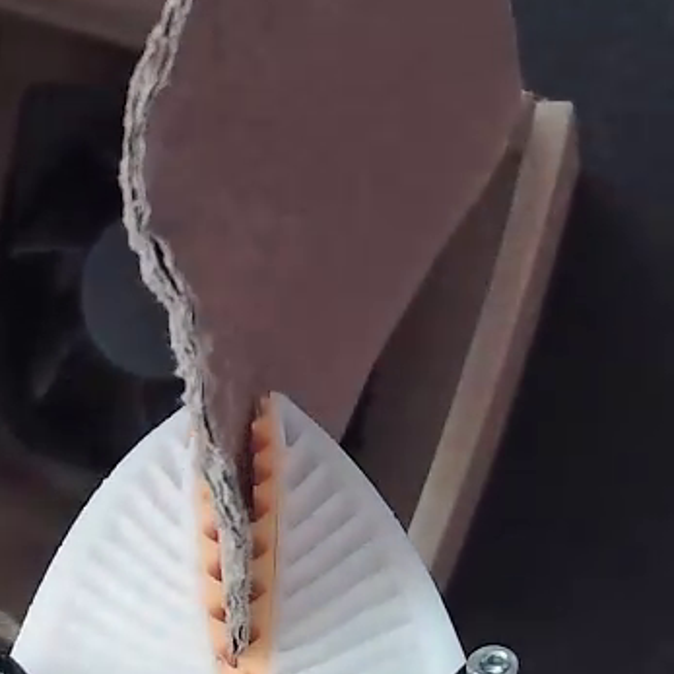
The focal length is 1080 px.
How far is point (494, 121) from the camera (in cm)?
17.0
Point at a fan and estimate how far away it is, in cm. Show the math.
Position in the image: (78, 366)
Edges: (75, 465), (95, 85)
Apparent size = sqrt((95 - 75)**2 + (465 - 85)**2) = 381 px
Real size ~ 9.6 cm
Depth = focal length * real size / apparent size = 1080 * 9.6 / 381 = 27.2 cm
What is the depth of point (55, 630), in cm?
11.2
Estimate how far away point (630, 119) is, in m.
0.243
